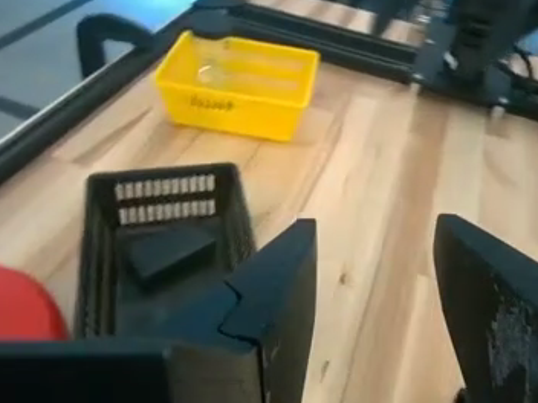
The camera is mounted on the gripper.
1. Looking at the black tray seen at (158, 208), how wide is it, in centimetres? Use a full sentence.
The black tray seen at (158, 208) measures 11.2 cm across.
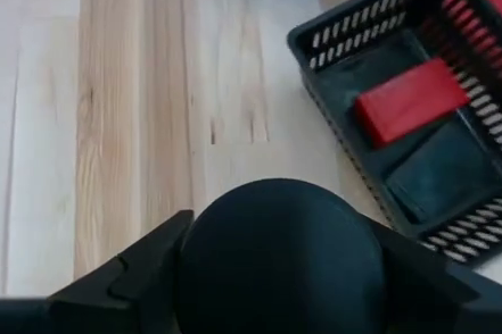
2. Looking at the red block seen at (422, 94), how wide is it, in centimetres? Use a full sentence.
The red block seen at (422, 94) measures 3.5 cm across.
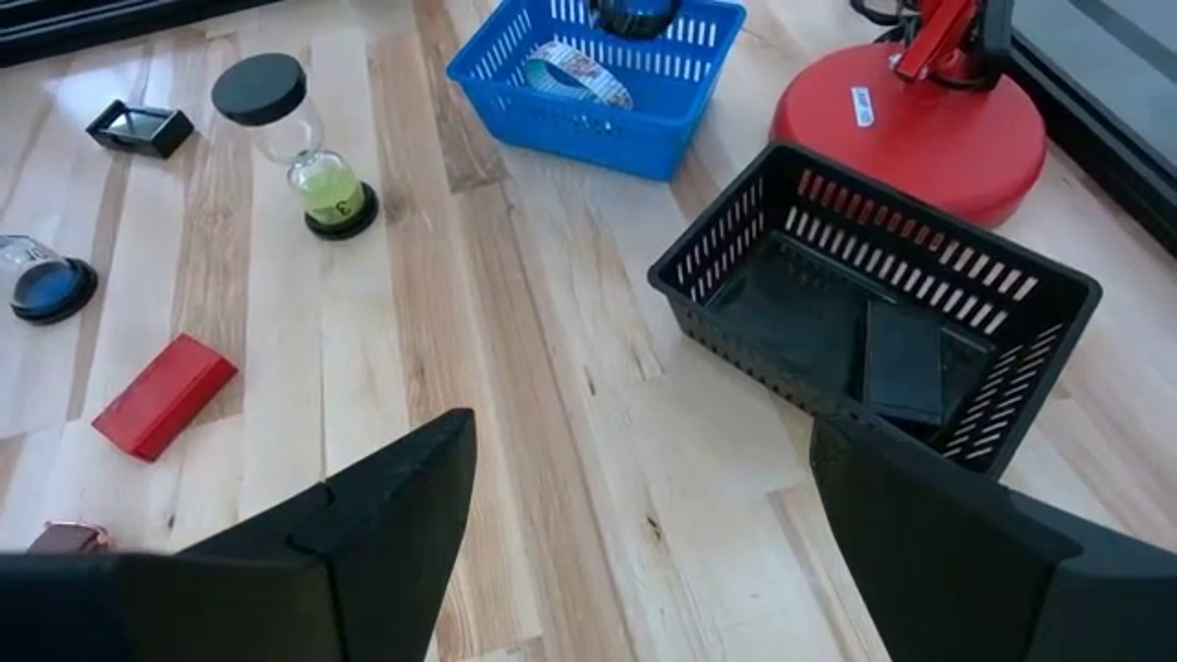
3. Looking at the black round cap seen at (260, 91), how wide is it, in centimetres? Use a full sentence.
The black round cap seen at (260, 91) measures 4.6 cm across.
